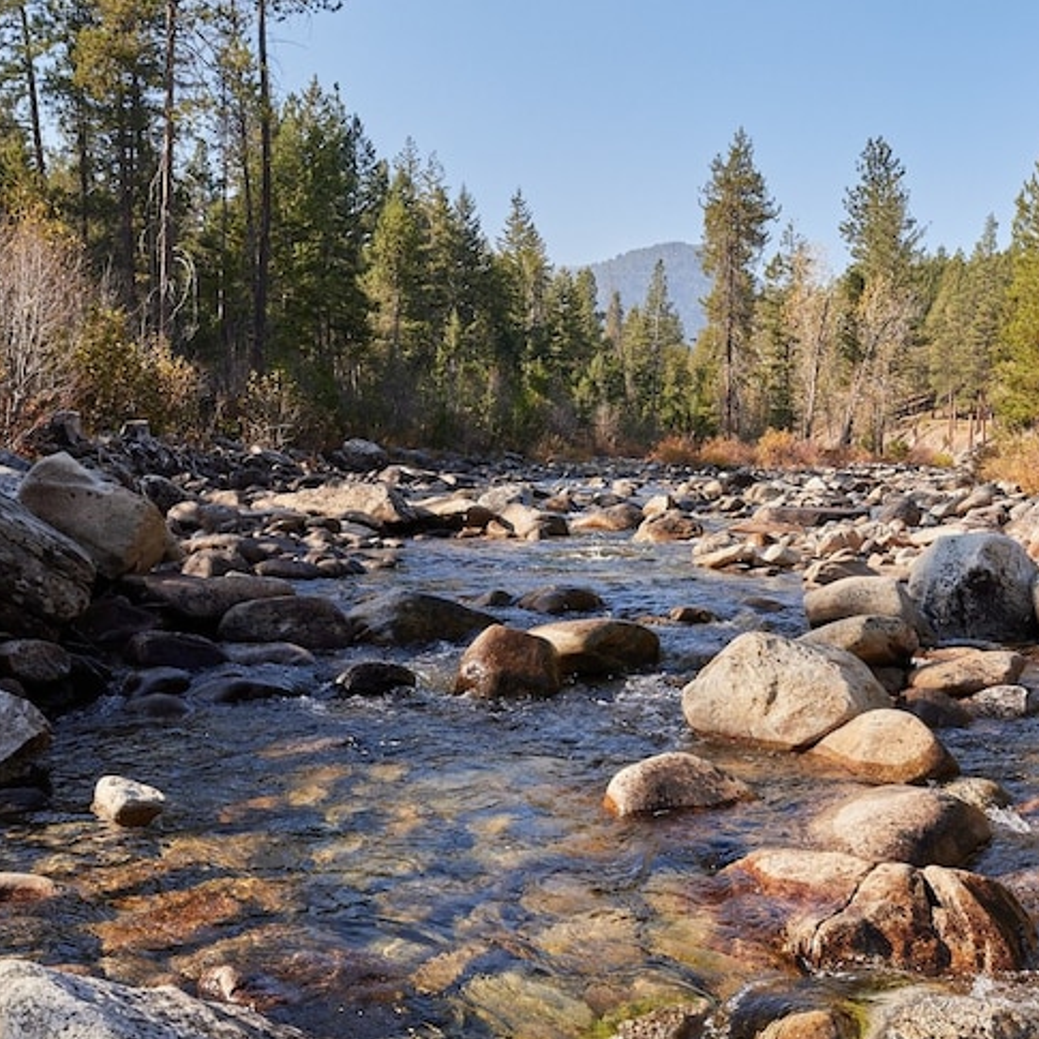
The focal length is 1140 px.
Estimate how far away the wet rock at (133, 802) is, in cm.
555.5
